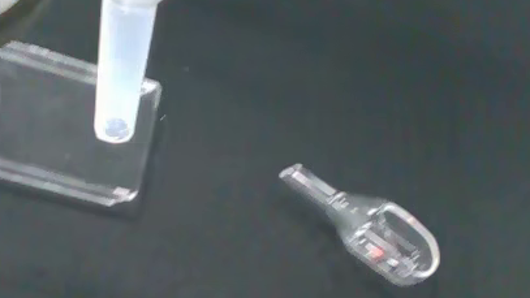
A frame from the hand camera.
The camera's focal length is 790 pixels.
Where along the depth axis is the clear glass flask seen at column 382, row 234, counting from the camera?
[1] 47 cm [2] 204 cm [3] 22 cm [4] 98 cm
1
